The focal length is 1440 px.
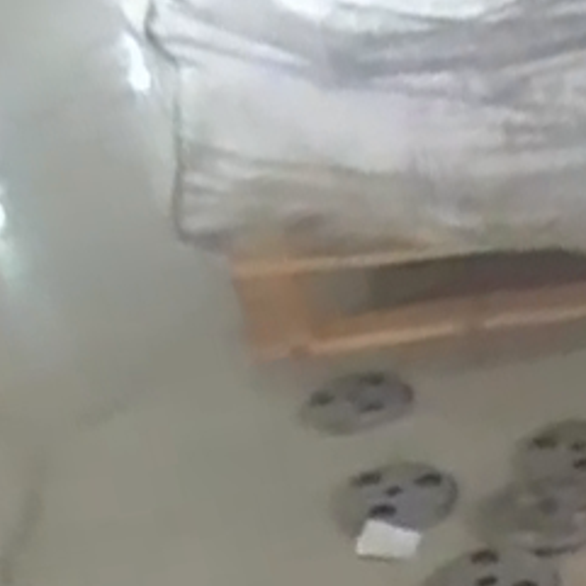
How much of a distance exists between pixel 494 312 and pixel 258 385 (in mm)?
283

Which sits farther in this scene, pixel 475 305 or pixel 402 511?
pixel 475 305

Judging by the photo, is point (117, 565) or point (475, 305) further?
point (475, 305)

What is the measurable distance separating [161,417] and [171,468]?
80mm

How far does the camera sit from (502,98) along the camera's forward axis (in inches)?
52.73

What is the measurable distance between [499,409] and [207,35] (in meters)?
0.492

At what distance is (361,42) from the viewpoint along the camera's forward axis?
135.6 centimetres

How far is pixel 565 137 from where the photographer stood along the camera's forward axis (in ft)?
4.439

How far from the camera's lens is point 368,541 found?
1325mm

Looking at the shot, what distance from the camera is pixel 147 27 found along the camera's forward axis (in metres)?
1.622

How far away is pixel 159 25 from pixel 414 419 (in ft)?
1.679

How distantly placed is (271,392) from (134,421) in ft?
0.512

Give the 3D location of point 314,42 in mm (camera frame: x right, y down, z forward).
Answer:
(22, -241, 1412)

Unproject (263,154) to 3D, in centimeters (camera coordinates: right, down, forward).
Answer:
(-2.9, -14.4, 152.3)

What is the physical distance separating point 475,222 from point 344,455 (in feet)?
0.936

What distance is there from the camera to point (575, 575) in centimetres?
121.0

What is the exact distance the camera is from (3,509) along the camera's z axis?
4.807 ft

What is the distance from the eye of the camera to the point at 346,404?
160.0cm

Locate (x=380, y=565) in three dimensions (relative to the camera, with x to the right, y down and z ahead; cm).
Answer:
(8.0, 25.0, 131.1)

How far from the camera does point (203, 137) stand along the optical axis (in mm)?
1584
